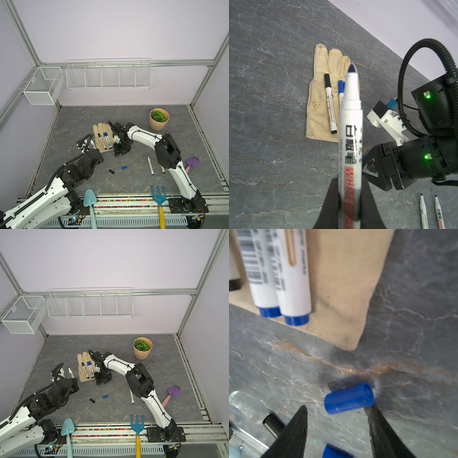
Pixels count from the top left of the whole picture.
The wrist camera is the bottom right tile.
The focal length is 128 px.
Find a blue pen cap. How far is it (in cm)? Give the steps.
Location: (348, 398)
Opposite edges: (323, 403), (373, 393)
Apparent size = √((373 - 323)² + (403 - 393)²) = 51 px
True size ≈ 3.5 cm
Depth = focal length · true size / apparent size = 128 · 3.5 / 51 = 8.8 cm
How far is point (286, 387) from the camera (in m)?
0.12
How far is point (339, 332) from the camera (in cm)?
6.8
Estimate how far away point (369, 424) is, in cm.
9.4
